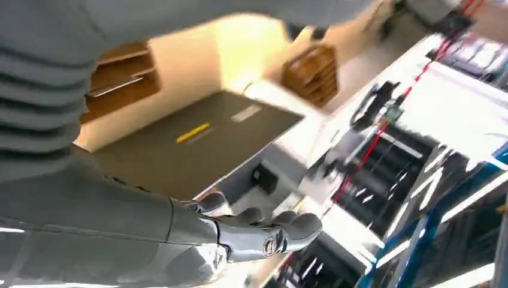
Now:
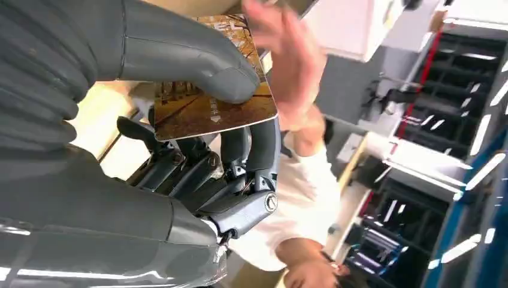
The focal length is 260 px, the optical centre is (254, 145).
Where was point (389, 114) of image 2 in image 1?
[329, 181]
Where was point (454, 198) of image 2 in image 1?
[365, 272]
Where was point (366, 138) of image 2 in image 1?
[304, 200]
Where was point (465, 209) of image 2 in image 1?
[371, 285]
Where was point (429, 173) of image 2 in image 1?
[350, 242]
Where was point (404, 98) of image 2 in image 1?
[345, 169]
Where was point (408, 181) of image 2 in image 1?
[331, 244]
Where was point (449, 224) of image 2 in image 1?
out of view
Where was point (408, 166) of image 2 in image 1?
[334, 231]
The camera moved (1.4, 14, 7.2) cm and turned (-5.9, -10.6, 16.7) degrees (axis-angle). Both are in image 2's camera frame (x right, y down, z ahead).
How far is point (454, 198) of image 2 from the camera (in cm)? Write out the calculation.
In image 1: (365, 272)
Lens distortion: small
Without the rotation = (365, 272) rotated by (5.9, 10.6, -16.7) degrees = (453, 207)
Shift in y = 207 − 198 = 9 px, too small to triangulate
Estimated depth ≈ 463.6 cm
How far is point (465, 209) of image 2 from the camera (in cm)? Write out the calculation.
In image 1: (371, 285)
Lens distortion: small
Without the rotation = (371, 285) rotated by (5.9, 10.6, -16.7) degrees = (463, 218)
Shift in y = 218 − 209 = 9 px, too small to triangulate
Estimated depth ≈ 447.3 cm
